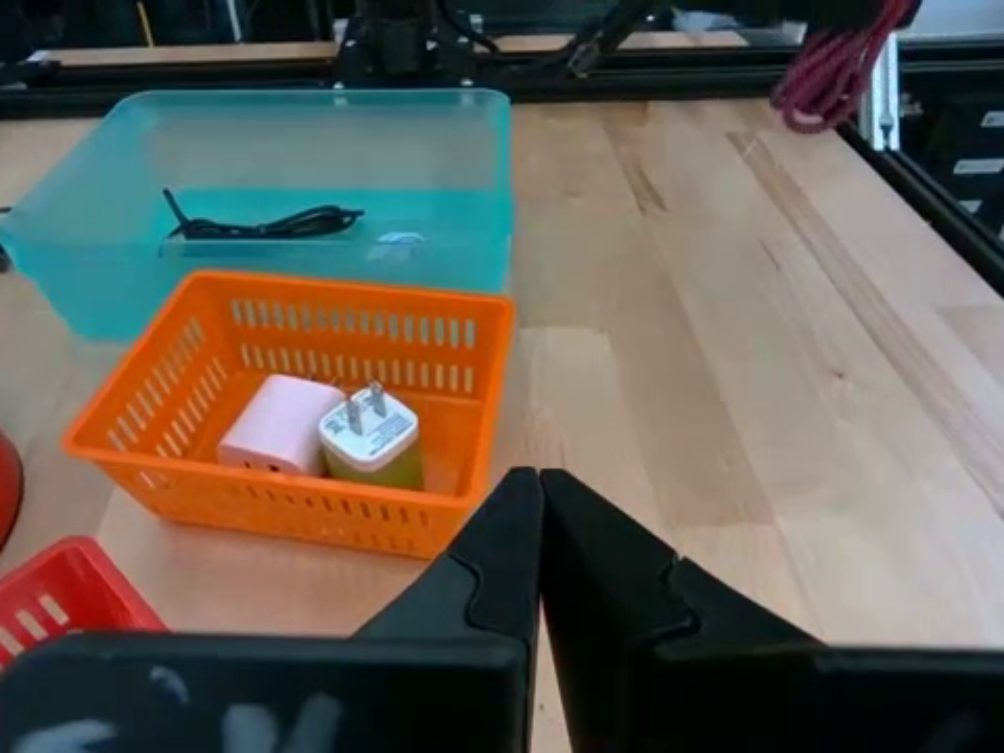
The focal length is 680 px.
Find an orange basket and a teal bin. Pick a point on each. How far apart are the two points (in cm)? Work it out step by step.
Orange basket: pixel (245, 327), depth ≈ 32.5 cm
Teal bin: pixel (258, 155), depth ≈ 46.8 cm
Gap in the image plane ≈ 13.6 cm
Depth gap = 46.8 - 32.5 = 14.3 cm
Distance = sqrt(gap in the image plane^2 + depth gap^2) = sqrt(13.6^2 + 14.3^2) = 19.7 cm
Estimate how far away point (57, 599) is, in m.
0.21
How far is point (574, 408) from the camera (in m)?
0.33
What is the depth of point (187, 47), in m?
0.69
